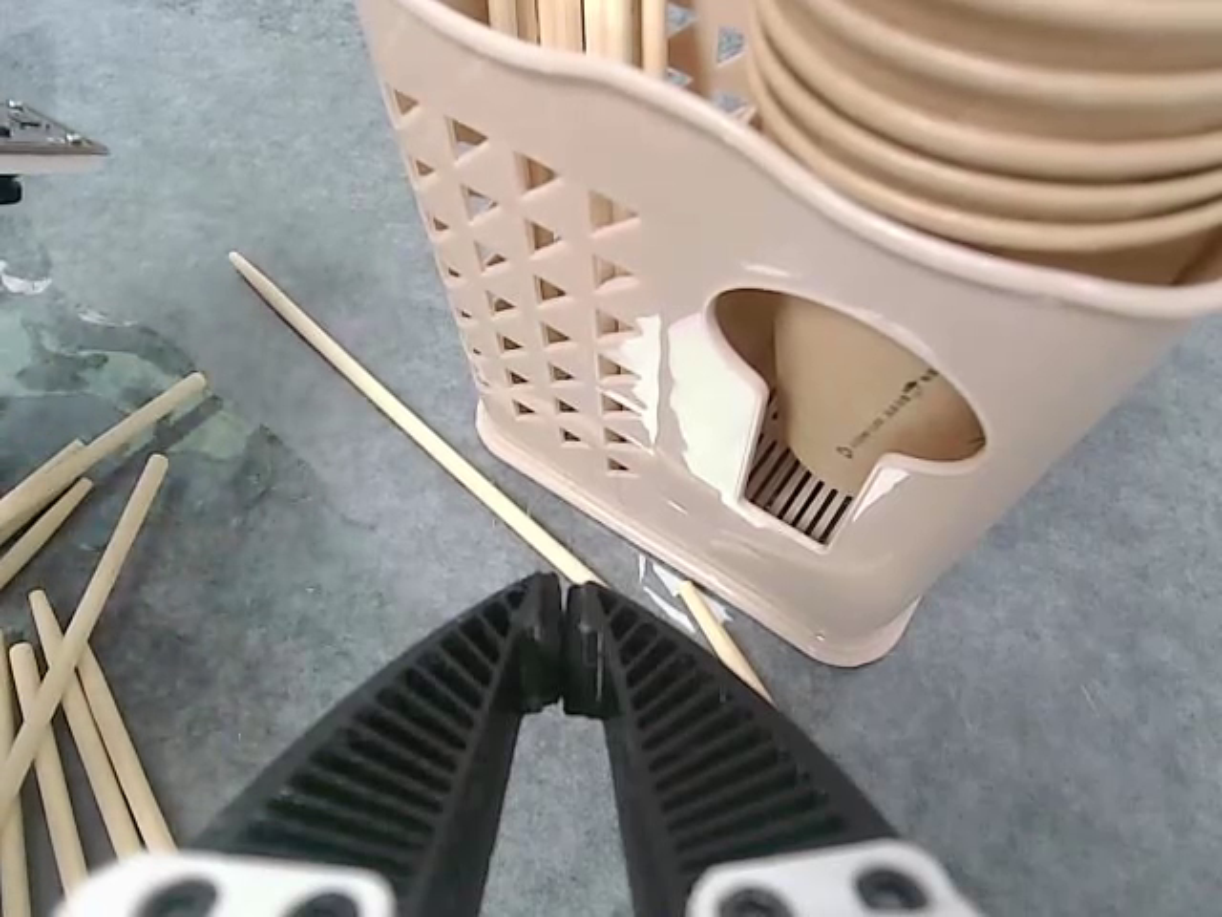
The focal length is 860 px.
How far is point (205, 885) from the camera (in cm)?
7.0
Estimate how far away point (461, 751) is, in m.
0.093
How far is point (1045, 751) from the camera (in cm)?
22.9
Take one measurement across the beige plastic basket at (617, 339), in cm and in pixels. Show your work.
Physical size ≈ 13.1 cm
Edges: (386, 93), (1033, 481)
Size in pixels = sqrt((1033 - 386)^2 + (481 - 93)^2) = 754 px
